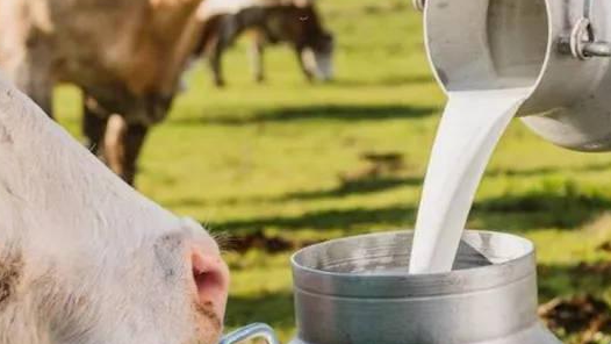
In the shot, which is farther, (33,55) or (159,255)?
(33,55)

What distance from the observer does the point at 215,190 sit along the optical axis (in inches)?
372

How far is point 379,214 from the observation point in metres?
8.19

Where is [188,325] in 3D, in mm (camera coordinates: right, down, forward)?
(-156, 205, 2321)

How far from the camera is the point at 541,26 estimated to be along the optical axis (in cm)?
274

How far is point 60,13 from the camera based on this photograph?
772cm

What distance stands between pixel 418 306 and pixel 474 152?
1.14ft

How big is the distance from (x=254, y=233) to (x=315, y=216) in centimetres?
75

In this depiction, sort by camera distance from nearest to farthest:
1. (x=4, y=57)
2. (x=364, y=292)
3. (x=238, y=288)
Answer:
1. (x=364, y=292)
2. (x=238, y=288)
3. (x=4, y=57)

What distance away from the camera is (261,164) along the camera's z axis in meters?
10.5

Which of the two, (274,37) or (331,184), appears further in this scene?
(274,37)

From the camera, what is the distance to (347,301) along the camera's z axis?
2.18 metres

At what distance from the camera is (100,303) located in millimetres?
2302

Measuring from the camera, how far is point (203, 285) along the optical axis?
2.36 metres

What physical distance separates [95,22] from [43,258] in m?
5.62

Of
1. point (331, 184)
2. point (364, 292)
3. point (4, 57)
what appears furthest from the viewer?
point (331, 184)

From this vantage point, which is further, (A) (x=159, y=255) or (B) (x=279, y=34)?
(B) (x=279, y=34)

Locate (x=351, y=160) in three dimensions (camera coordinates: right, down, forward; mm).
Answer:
(277, -67, 10396)

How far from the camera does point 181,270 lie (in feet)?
7.62

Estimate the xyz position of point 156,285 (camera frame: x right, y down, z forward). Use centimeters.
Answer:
(-20, 15, 231)

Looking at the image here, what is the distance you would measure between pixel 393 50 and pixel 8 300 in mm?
15784

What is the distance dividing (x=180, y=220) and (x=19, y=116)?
0.87 feet

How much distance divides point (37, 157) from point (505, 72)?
791mm
